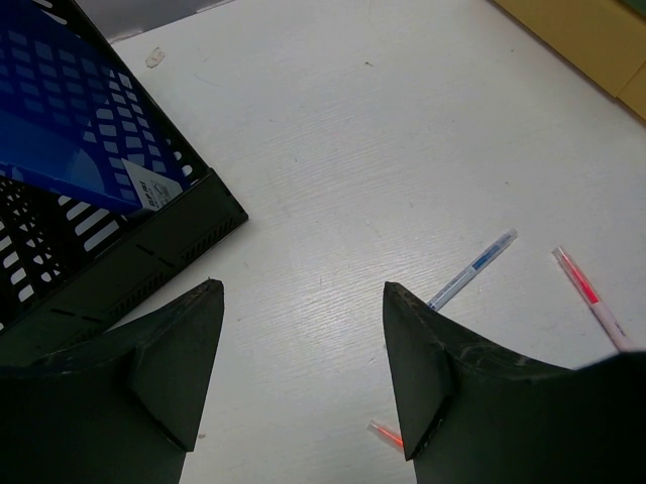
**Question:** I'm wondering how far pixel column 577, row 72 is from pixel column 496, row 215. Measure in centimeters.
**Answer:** 18.3 centimeters

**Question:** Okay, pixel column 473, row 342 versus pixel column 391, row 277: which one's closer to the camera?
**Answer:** pixel column 473, row 342

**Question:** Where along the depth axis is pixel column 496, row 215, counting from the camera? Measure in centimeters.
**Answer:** 35.9 centimeters

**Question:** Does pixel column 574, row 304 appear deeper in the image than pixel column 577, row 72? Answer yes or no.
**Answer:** no

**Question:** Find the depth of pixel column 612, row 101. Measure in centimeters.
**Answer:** 37.9 centimeters

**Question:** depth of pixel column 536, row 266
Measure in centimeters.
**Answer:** 33.9 centimeters

